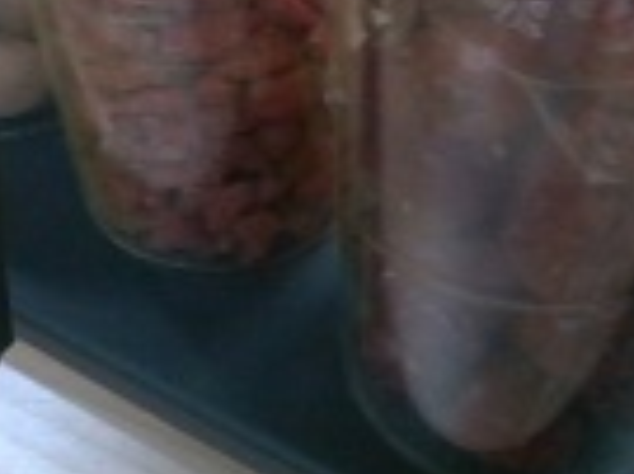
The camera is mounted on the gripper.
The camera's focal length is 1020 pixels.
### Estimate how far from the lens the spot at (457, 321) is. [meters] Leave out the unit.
0.170

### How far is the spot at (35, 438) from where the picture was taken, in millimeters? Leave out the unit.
227

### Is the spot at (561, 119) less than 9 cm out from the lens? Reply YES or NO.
NO

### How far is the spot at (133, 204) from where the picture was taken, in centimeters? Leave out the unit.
22.4

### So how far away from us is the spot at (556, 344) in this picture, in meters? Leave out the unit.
0.166

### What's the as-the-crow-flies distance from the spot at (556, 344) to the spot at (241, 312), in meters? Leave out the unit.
0.088

